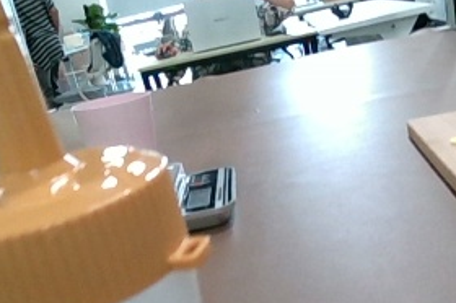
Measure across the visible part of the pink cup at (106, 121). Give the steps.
True size: about 6.9 cm
Endpoints: (77, 121), (153, 121)
Apparent size = 153 - 77 = 76 px
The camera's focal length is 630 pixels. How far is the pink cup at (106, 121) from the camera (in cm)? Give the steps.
Distance from the camera = focal length * true size / apparent size = 630 * 6.9 / 76 = 57.2 cm
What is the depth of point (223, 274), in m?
0.465
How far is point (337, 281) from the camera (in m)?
0.418
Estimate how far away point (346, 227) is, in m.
0.502
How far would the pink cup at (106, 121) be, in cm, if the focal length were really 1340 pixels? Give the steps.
Distance from the camera = focal length * true size / apparent size = 1340 * 6.9 / 76 = 121.7 cm
